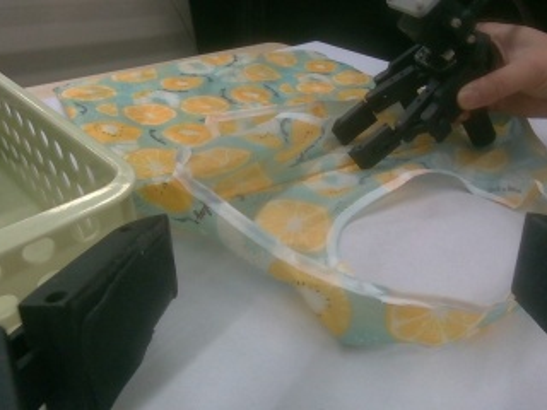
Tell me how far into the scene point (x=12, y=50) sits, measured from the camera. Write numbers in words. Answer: one hundred thirty-two centimetres
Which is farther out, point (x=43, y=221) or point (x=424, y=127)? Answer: point (x=424, y=127)
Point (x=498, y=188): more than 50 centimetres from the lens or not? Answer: no
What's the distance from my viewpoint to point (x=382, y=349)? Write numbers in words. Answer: eighteen centimetres
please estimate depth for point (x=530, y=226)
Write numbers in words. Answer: eight centimetres
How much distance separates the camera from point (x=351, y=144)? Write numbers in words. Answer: thirty-four centimetres
